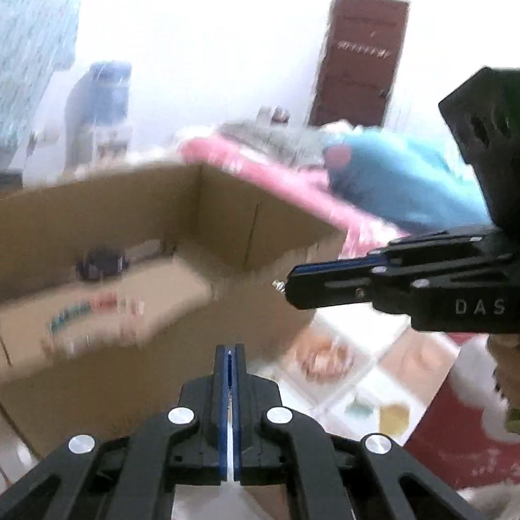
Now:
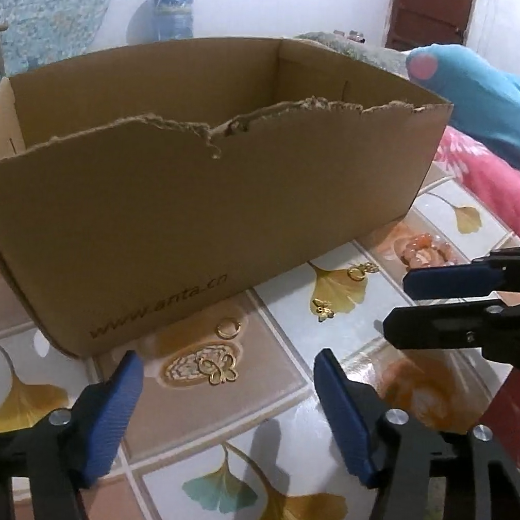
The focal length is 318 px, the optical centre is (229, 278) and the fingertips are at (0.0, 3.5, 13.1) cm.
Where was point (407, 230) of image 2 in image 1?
[310, 335]
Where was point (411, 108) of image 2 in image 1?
[304, 250]
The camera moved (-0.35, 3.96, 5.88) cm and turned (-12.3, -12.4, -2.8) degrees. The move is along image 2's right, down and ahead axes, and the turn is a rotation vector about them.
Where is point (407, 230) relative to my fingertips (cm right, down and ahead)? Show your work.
Match in image 1: (310, 335)
Lens distortion: too large to triangulate
Depth ≈ 23.8 cm
Right of the camera ≈ 15.2 cm
Down from the camera ≈ -4.1 cm
From the fingertips = (right, down, depth) − fingertips = (15.2, -4.1, 23.8) − (0.0, 3.5, 13.1) = (15.2, -7.6, 10.7) cm
Between the fingers? no
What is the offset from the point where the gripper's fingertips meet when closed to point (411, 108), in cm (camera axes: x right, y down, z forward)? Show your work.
Match in image 1: (304, 250)
Lens distortion: too large to triangulate
Depth ≈ 14.3 cm
Right of the camera ≈ 10.5 cm
Down from the camera ≈ -9.8 cm
From the fingertips = (right, down, depth) − fingertips = (10.5, -9.8, 14.3) − (0.0, 3.5, 13.1) = (10.5, -13.3, 1.2) cm
Between the fingers? no
